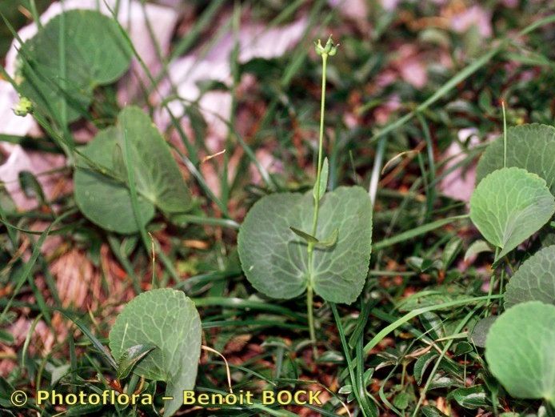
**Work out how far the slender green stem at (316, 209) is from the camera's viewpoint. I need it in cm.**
approx. 35.7 centimetres

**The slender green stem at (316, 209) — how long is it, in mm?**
approx. 135 millimetres

